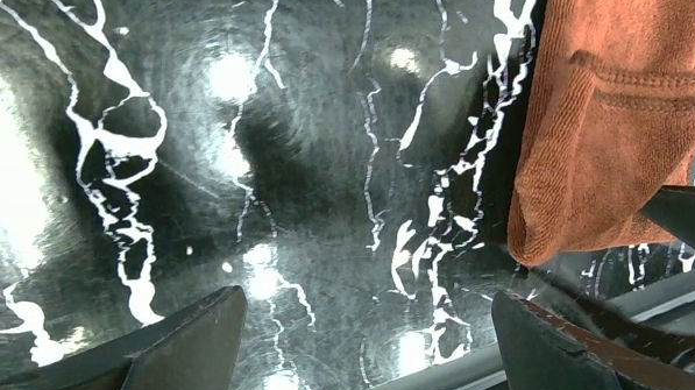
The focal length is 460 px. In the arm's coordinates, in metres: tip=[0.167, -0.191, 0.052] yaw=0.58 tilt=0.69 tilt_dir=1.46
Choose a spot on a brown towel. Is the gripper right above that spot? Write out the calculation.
Brown towel: at (622, 111)
Going straight down, the gripper lands at: (318, 253)
Error right in the picture ~ 0.152 m
Error up in the picture ~ 0.053 m
Picture right, in the arm's axes = (cos(yaw), sin(yaw)) = (cos(0.58), sin(0.58)) = (0.836, 0.548)
Picture up, in the arm's axes = (-sin(yaw), cos(yaw)) = (-0.548, 0.836)
Move = error right * picture right + error up * picture up = 0.152 * (0.836, 0.548) + 0.053 * (-0.548, 0.836) = (0.098, 0.128) m
Goal = tip + move = (0.167, -0.191) + (0.098, 0.128) = (0.265, -0.063) m
Length of the move = sqrt(0.098**2 + 0.128**2) = 0.161 m
Lined up (within 0.02 m)? 0.161 >= 0.02, so no
